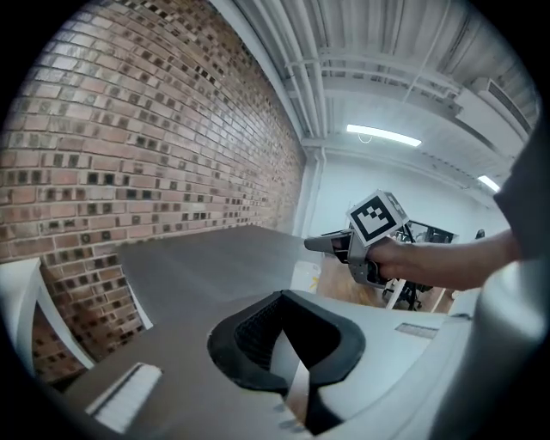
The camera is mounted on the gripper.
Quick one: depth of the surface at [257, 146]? roughly 119.4 centimeters
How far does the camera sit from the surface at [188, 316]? roughly 23.2 centimeters
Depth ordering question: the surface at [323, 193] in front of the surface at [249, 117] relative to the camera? no
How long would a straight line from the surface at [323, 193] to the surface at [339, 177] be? roughly 55.9 centimeters
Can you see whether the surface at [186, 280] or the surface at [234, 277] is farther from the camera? the surface at [234, 277]
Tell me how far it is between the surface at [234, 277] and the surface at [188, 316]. roughly 22.2 centimeters
